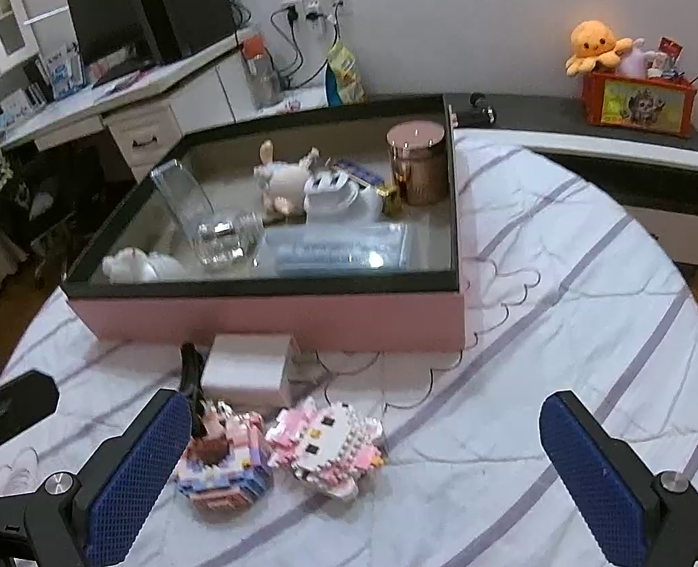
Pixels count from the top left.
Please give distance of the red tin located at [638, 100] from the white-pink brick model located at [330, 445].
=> Looks like 46.4 in.
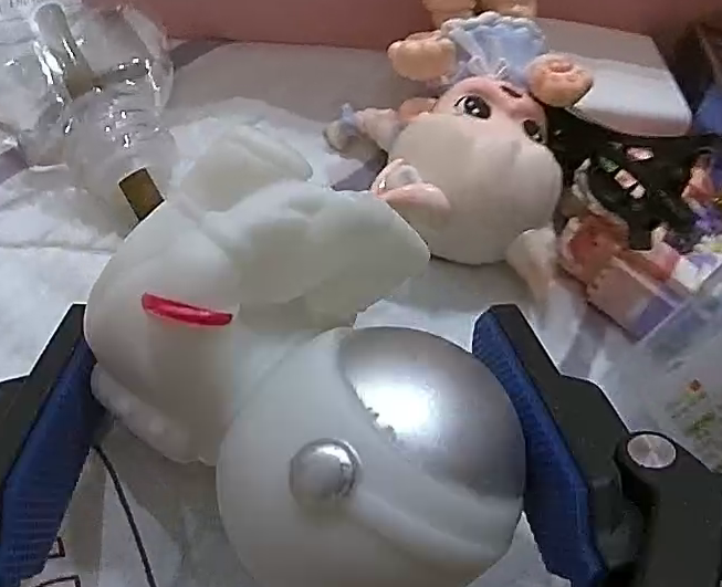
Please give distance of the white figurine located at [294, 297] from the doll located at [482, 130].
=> Looks like 2.7 in.
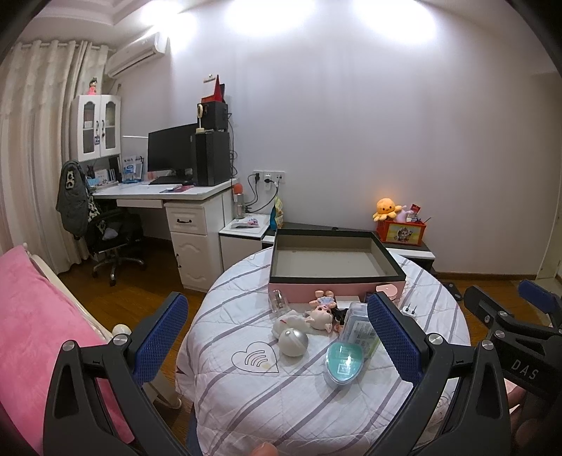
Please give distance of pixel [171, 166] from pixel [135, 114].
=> Looks like 35.3 in.
